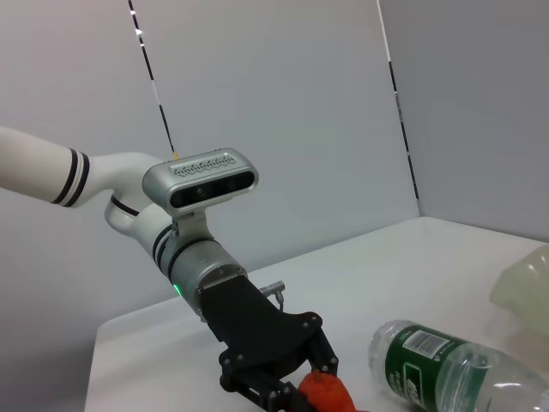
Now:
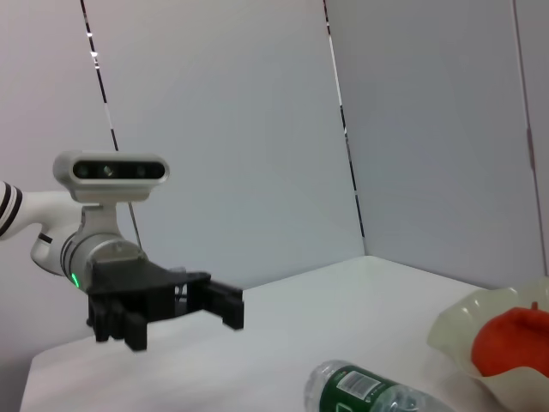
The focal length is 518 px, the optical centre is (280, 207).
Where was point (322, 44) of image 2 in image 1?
[365, 0]
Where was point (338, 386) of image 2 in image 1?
[404, 346]
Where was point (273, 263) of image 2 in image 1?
[325, 229]
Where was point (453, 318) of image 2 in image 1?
[519, 275]
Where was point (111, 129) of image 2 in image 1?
[160, 104]
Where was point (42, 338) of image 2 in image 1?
[110, 310]
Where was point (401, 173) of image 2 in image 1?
[455, 129]
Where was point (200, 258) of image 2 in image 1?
[253, 228]
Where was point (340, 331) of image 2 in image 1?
[400, 293]
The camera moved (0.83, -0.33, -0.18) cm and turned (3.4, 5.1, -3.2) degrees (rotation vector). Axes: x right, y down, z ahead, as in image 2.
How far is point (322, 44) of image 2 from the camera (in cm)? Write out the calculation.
Match in image 1: (365, 0)
Lens distortion: small
With the camera's turn undone = (365, 0) rotated by (-3.4, -5.1, 3.2) degrees = (327, 41)
Parallax in x = 327 - 322 = 5 px, too small to triangulate
Estimated depth: about 93.3 cm
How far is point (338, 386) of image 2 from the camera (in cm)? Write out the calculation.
Match in image 1: (404, 346)
Lens distortion: small
With the camera's turn undone = (404, 346) rotated by (-3.4, -5.1, 3.2) degrees = (349, 382)
Parallax in x = 349 - 338 = 11 px
Pixels from centre = 349 - 280 = 69 px
Depth = (focal length * move right - pixels from centre * move ahead) / parallax = (518 * 0.83 - 69 * (-0.18)) / 11 = (429.94 - (-12.42)) / 11 = 442.36 / 11 = 40.2 cm
